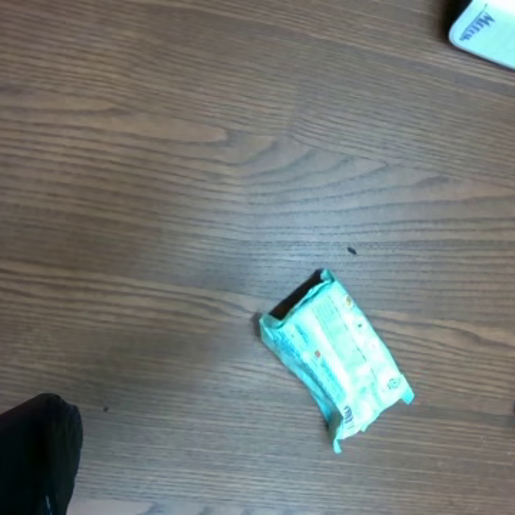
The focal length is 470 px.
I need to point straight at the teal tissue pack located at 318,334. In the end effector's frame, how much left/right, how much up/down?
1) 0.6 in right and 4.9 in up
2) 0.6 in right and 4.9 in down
2) 0.6 in right and 4.9 in down
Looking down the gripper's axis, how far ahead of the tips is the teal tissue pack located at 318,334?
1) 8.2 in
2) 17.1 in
1) 8.2 in
